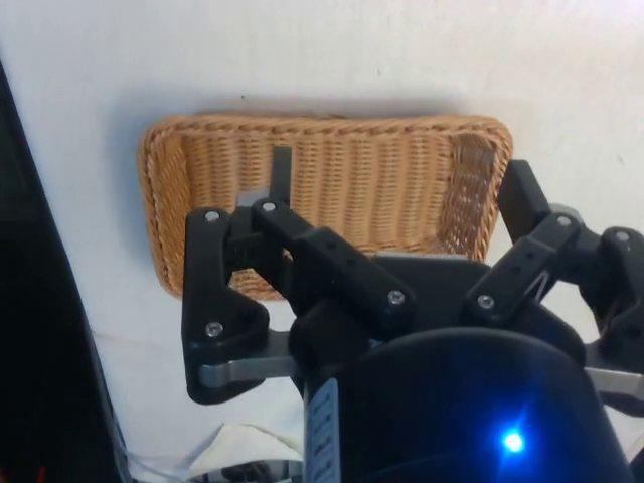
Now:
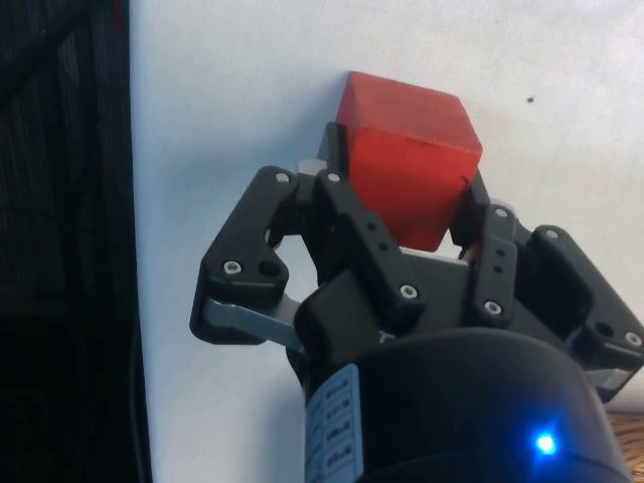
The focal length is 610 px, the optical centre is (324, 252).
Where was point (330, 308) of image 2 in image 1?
moved
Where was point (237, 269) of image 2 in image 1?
moved
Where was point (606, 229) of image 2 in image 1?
out of view
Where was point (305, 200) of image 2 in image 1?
moved
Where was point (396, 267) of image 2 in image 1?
moved
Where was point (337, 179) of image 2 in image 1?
moved
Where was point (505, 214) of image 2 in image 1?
moved
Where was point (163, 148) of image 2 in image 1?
out of view
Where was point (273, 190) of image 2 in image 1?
moved
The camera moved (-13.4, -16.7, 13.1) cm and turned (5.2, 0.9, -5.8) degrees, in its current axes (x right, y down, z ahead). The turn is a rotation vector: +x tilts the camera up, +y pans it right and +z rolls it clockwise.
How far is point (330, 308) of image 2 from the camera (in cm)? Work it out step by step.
In image 1: it moved, so can't triangulate
Depth by eye: about 14.1 cm
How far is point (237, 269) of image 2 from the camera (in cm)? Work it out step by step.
In image 1: it moved, so can't triangulate
Depth by eye: about 15.1 cm
